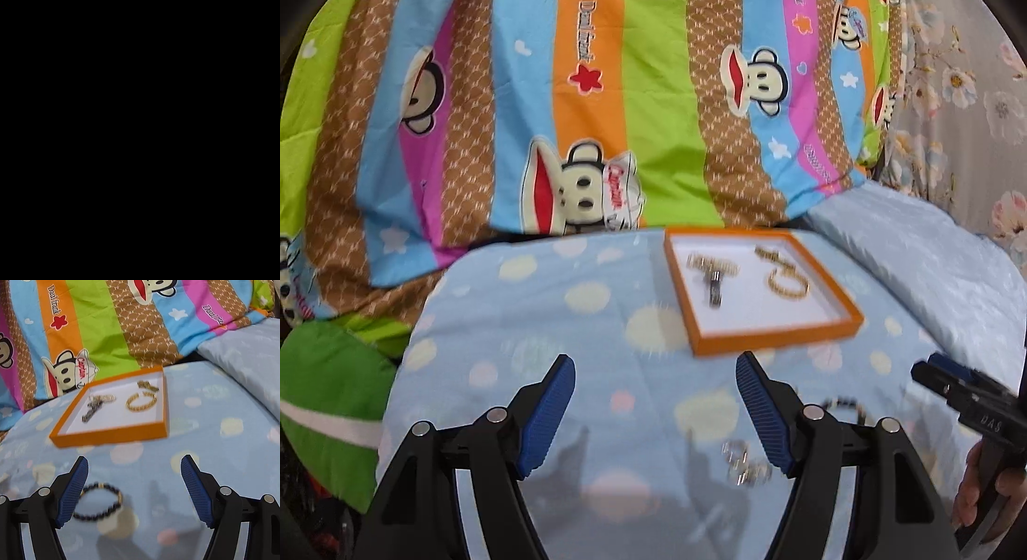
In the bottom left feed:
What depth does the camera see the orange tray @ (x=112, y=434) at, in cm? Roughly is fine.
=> 23
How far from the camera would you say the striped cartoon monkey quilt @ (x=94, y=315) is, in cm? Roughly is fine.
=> 48
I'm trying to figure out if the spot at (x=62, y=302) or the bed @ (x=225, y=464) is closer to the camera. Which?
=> bed @ (x=225, y=464)
